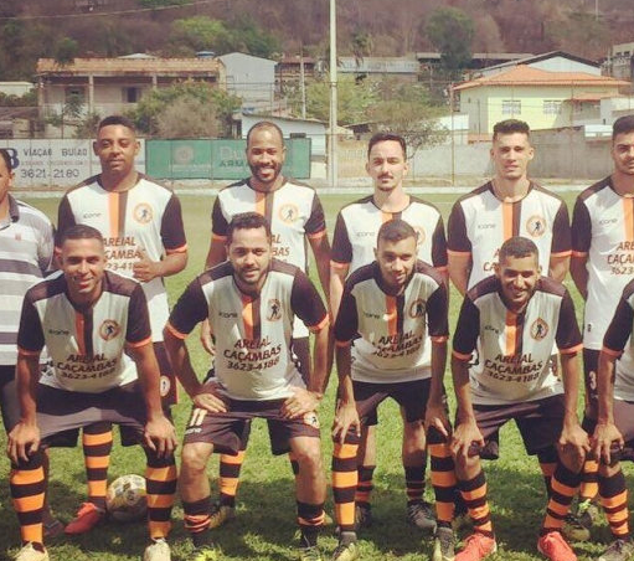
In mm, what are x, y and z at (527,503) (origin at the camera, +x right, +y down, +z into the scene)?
(1331, 1406, 6186)

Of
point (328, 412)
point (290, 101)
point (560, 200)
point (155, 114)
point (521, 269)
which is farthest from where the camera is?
point (290, 101)

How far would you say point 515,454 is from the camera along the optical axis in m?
7.30

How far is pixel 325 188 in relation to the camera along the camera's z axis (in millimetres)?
37417

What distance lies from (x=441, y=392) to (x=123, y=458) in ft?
9.81

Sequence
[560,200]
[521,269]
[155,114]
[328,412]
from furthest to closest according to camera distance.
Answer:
[155,114]
[328,412]
[560,200]
[521,269]

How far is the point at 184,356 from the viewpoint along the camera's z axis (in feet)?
18.0

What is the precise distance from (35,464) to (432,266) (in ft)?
8.01

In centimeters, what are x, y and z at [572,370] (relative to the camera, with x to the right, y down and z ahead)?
(136, 48, 520)

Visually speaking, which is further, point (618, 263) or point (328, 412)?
point (328, 412)

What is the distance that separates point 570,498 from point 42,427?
9.34 ft

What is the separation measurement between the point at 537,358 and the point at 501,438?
2597 mm

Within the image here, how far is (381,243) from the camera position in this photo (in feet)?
17.1

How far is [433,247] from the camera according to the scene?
20.0ft

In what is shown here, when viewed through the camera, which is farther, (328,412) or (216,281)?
(328,412)

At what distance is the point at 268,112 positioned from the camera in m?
59.0

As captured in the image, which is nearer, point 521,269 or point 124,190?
point 521,269

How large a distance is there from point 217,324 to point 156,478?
90 centimetres

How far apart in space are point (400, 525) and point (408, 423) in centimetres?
62

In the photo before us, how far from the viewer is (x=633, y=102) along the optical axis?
57431 mm

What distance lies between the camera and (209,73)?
6487cm

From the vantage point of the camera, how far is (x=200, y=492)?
17.6 feet

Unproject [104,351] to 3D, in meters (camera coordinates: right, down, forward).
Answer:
(-1.13, 0.38, 5.42)
